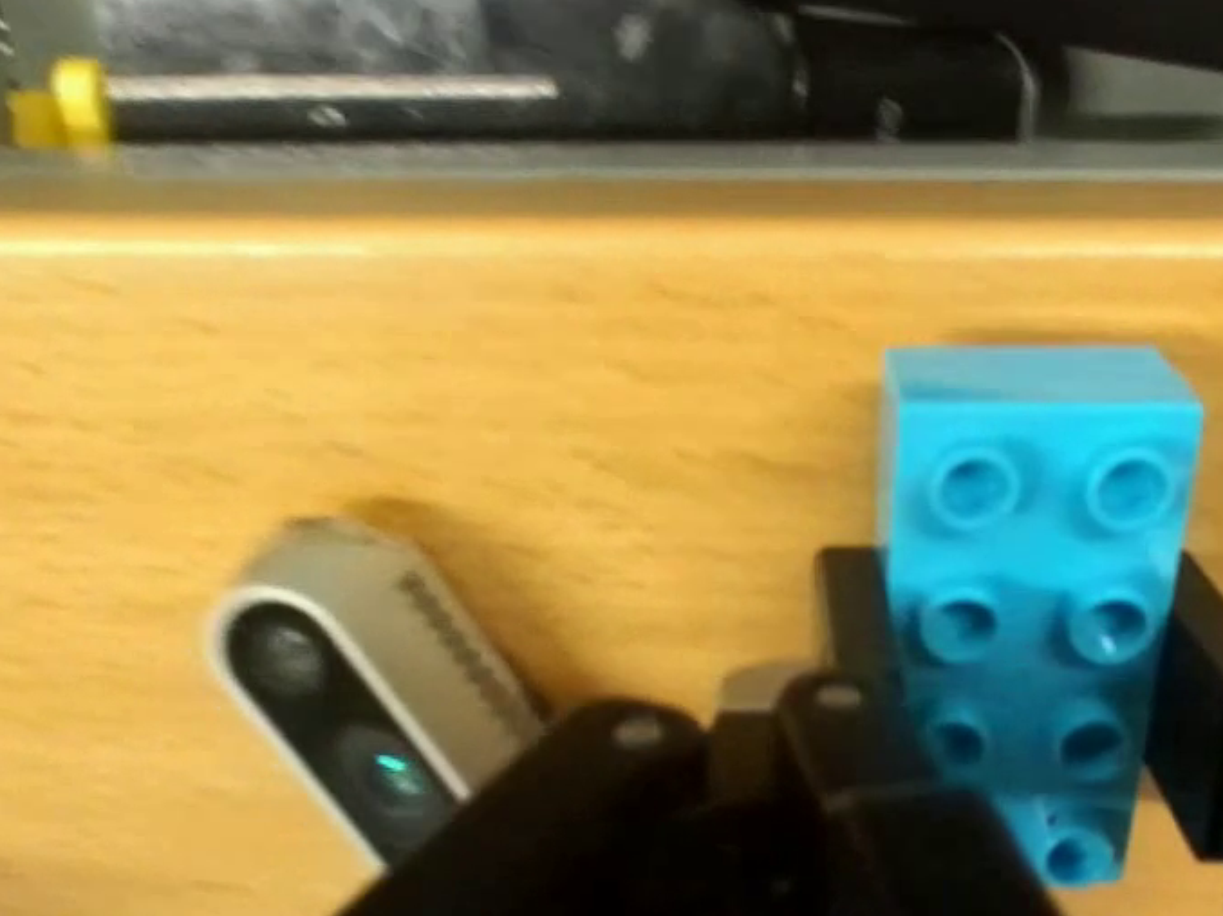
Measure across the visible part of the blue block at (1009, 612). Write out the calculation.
Physical size ≈ 3.0 cm
Endpoints: (890, 607), (1166, 619)
Size in pixels = √((1166 - 890)² + (619 - 607)²) = 276 px
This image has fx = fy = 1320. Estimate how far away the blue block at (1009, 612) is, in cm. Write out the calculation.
Depth = focal length × physical size / size in pixels = 1320 × 3.0 / 276 = 14.3 cm
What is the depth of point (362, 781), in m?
0.163
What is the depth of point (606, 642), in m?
0.180
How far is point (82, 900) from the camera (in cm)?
21.0
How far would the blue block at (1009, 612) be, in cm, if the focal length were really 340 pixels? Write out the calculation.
Depth = focal length × physical size / size in pixels = 340 × 3.0 / 276 = 3.7 cm
